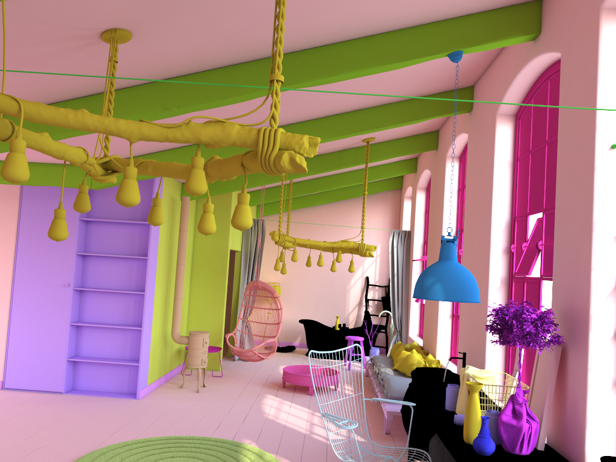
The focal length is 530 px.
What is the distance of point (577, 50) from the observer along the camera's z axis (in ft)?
11.6

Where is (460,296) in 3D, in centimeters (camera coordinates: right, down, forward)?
(113, 44, 397)

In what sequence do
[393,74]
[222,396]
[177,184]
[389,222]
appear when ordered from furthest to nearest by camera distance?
[389,222]
[177,184]
[222,396]
[393,74]

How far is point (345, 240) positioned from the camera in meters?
7.79

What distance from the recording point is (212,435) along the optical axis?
5.79 metres

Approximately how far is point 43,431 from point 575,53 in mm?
5948

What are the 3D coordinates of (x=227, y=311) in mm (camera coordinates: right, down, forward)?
(-1880, 1750, 12489)

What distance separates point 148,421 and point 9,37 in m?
4.38

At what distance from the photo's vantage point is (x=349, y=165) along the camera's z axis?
8307mm

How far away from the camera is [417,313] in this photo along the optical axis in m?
10.1

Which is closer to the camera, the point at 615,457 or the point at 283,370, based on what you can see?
the point at 615,457

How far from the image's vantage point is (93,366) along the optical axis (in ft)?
23.9

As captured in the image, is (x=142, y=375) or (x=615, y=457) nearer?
(x=615, y=457)

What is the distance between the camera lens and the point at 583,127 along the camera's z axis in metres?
3.39

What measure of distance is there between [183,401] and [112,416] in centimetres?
106

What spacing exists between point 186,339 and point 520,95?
546cm

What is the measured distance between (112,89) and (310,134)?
10.3 feet

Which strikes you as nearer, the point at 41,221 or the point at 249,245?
the point at 41,221

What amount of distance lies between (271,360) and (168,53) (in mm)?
7657

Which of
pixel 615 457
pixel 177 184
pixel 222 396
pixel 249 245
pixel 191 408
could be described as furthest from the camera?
pixel 249 245

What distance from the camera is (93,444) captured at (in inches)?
208

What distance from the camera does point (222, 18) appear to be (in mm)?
3555

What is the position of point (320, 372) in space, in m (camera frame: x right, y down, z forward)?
(0.21, 2.19, 8.66)
